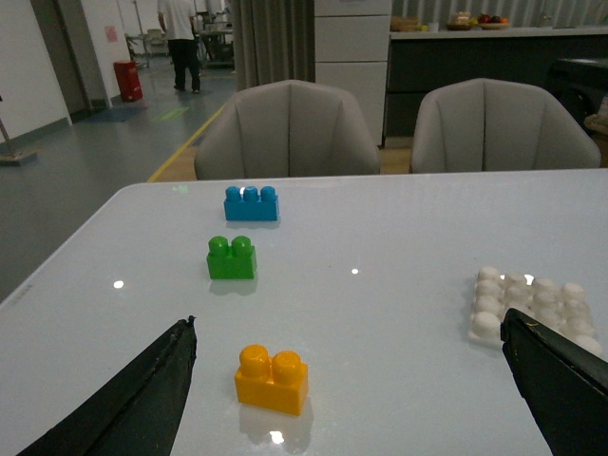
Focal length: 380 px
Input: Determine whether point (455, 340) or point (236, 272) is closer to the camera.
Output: Looks like point (455, 340).
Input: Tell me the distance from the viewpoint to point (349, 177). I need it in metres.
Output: Depth: 0.90 m.
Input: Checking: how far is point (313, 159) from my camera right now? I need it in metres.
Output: I'd say 1.05 m.
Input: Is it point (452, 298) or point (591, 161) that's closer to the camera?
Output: Point (452, 298) is nearer the lens.
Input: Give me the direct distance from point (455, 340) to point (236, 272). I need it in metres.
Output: Just about 0.30 m.
